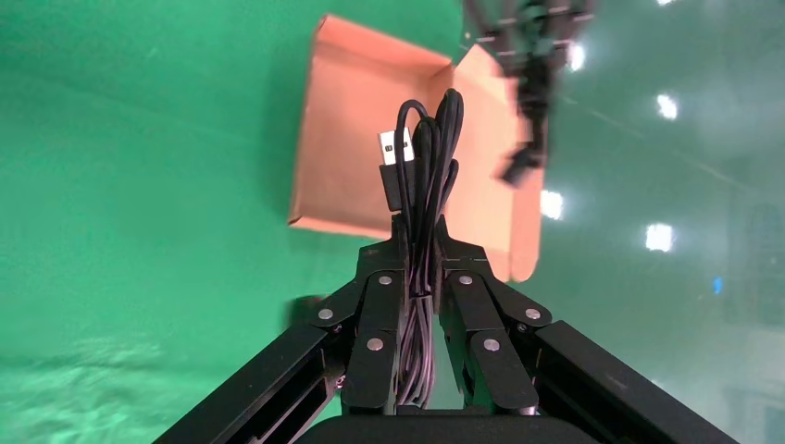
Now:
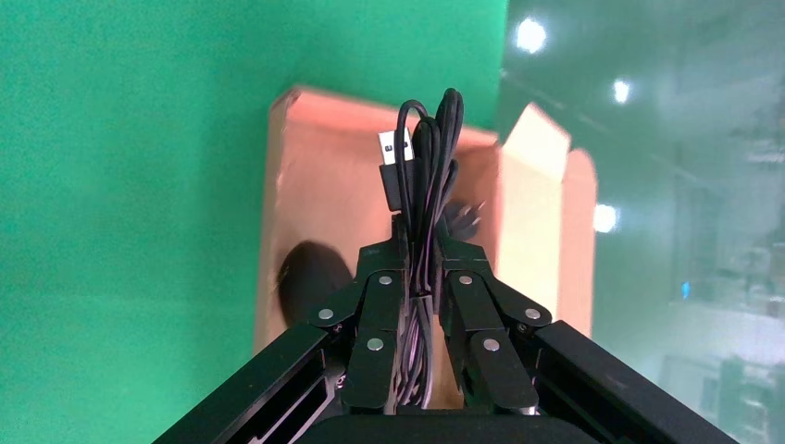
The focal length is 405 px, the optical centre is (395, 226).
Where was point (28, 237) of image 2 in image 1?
[197, 97]
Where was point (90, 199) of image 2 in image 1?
[224, 83]
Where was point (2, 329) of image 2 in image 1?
[185, 138]
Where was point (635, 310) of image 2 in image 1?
[590, 224]
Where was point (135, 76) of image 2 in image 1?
[247, 26]
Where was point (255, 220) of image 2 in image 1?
[304, 107]
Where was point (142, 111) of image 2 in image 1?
[249, 43]
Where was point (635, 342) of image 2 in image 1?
[591, 249]
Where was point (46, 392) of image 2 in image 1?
[201, 173]
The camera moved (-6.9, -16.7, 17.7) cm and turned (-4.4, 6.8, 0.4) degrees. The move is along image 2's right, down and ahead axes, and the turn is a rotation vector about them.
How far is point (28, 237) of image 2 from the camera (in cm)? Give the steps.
Match in image 1: (197, 97)
Lens distortion: small
Without the rotation = (197, 97) rotated by (4.4, -6.8, -0.4) degrees = (125, 53)
Parallax in y = 53 - 237 = -184 px
Pixels from centre = 53 - 226 = -173 px
Depth = (focal length * move down - pixels from centre * move ahead) / parallax = (405 * (-16.7) - (-173) * 17.7) / (-184) = (-6763.5 - (-3062.1)) / (-184) = -3701.4 / (-184) = 20.1 cm
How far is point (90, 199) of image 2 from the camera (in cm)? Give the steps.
Match in image 1: (224, 83)
Lens distortion: small
Without the rotation = (224, 83) rotated by (4.4, -6.8, -0.4) degrees = (156, 38)
Parallax in y = 38 - 199 = -161 px
Pixels from centre = 38 - 226 = -188 px
Depth = (focal length * move down - pixels from centre * move ahead) / parallax = (405 * (-16.7) - (-188) * 17.7) / (-161) = (-6763.5 - (-3327.6)) / (-161) = -3435.9 / (-161) = 21.3 cm
